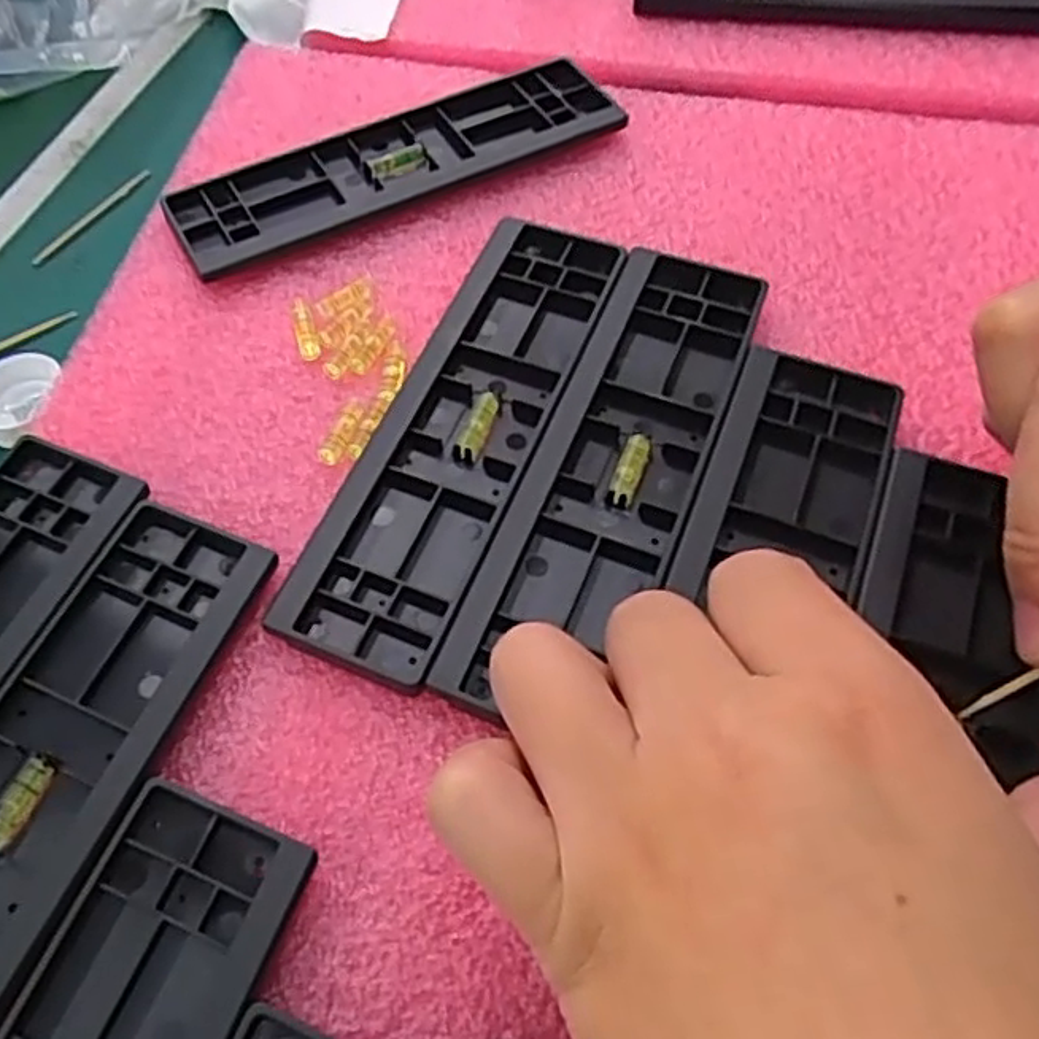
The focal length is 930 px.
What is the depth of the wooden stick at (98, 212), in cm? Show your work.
Endpoints: (32, 265), (150, 171)
True size ≈ 5.7 cm
Size in pixels = √((150 − 32)² + (265 − 171)²) = 151 px
Distance from the camera = focal length × true size ÷ size in pixels = 930 × 5.7 ÷ 151 = 35.1 cm
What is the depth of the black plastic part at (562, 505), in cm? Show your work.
Endpoints: (708, 265), (491, 710)
True size ≈ 13.3 cm
Size in pixels = √((708 − 491)² + (710 − 265)²) = 495 px
Distance from the camera = focal length × true size ÷ size in pixels = 930 × 13.3 ÷ 495 = 25.0 cm
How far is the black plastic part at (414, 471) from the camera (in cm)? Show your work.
Endpoints: (551, 229), (342, 663)
True size ≈ 13.5 cm
Size in pixels = √((551 − 342)² + (663 − 229)²) = 482 px
Distance from the camera = focal length × true size ÷ size in pixels = 930 × 13.5 ÷ 482 = 26.0 cm
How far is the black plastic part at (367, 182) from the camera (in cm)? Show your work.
Endpoints: (177, 241), (598, 86)
True size ≈ 15.5 cm
Size in pixels = √((598 − 177)² + (241 − 86)²) = 449 px
Distance from the camera = focal length × true size ÷ size in pixels = 930 × 15.5 ÷ 449 = 32.1 cm
